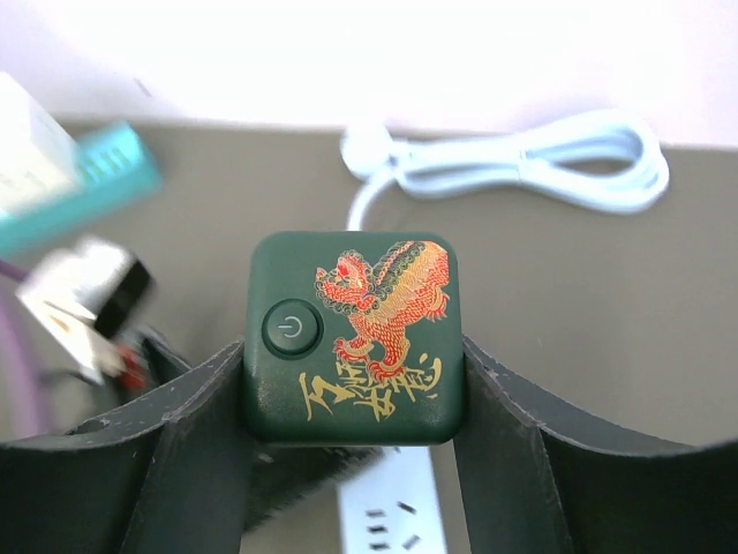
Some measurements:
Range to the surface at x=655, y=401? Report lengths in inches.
9.4
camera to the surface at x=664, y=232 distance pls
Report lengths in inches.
11.4
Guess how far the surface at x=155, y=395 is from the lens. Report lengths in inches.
3.6
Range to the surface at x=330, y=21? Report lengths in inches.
11.7
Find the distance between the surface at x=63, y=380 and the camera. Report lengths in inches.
11.9
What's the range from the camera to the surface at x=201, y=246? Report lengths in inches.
13.6
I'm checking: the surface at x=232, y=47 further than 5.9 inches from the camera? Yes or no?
yes
